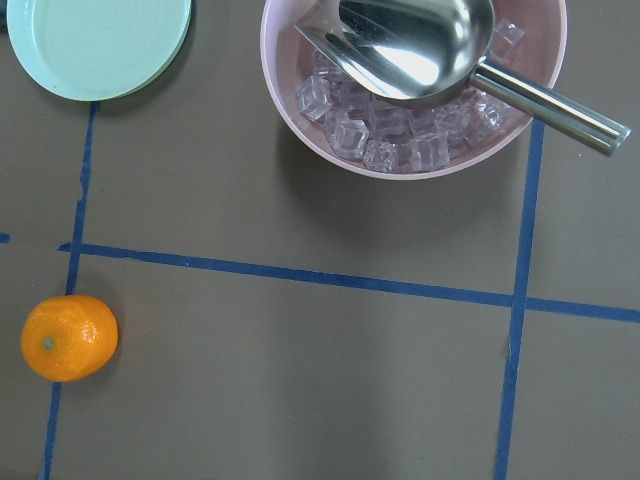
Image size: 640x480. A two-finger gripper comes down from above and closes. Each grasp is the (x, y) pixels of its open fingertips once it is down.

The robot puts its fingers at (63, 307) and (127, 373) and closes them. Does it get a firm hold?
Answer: No

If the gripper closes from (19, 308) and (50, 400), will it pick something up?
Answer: No

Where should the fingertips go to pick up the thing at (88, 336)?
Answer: [[65, 286], [85, 386]]

